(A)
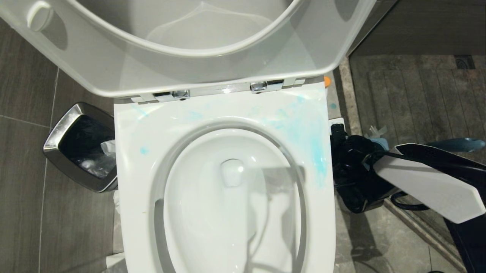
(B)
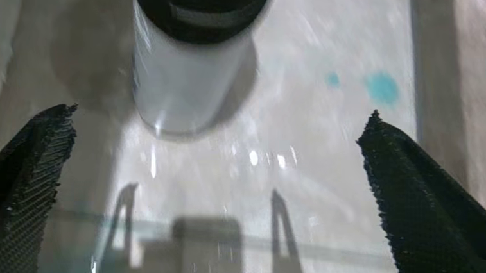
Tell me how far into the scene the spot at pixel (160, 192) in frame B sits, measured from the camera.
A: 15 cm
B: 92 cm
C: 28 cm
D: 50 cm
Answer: C
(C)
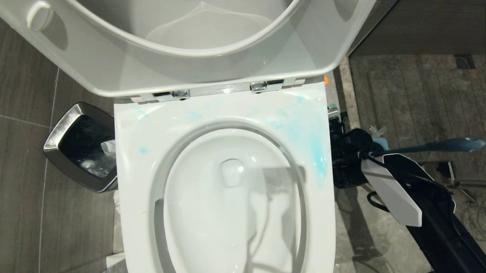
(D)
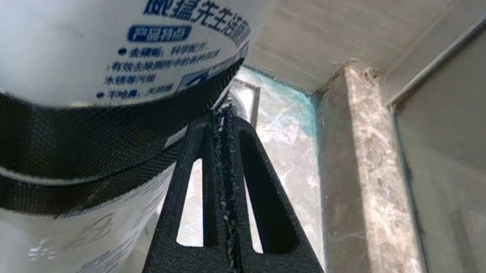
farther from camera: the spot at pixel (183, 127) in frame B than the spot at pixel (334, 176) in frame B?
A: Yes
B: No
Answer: B
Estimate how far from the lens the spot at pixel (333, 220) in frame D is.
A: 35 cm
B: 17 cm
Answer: A
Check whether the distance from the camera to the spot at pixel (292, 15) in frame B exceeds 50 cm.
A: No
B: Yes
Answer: A
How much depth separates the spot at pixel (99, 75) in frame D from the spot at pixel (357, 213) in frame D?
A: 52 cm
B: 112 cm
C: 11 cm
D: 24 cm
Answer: D
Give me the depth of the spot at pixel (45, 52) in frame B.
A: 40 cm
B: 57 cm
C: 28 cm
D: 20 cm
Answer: C
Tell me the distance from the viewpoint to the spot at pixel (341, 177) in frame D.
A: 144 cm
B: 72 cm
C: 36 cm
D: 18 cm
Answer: C
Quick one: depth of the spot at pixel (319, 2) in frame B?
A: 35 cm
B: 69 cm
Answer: A
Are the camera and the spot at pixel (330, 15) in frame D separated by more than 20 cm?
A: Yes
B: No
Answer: A
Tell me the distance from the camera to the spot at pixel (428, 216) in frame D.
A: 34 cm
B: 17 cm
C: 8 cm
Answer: A
